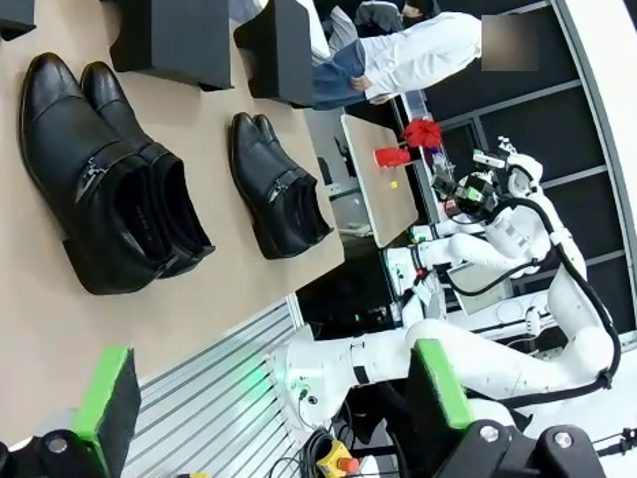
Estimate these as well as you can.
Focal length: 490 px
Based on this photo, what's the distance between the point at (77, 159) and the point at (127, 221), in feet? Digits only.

0.3

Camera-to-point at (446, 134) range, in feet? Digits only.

14.0

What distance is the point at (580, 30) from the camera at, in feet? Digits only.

11.0

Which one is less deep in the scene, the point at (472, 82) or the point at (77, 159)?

point at (77, 159)

